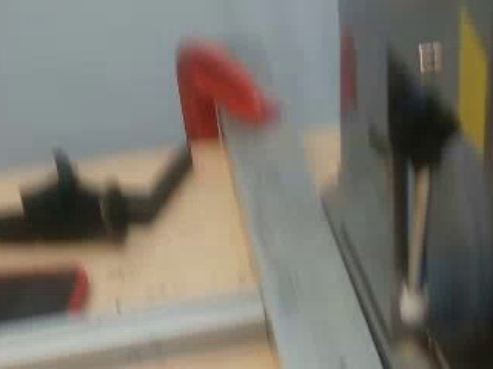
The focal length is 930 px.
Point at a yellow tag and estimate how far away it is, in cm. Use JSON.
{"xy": [472, 102], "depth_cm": 29.3}
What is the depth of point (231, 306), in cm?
56.0
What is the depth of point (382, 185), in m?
0.473
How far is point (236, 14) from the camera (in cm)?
79.7
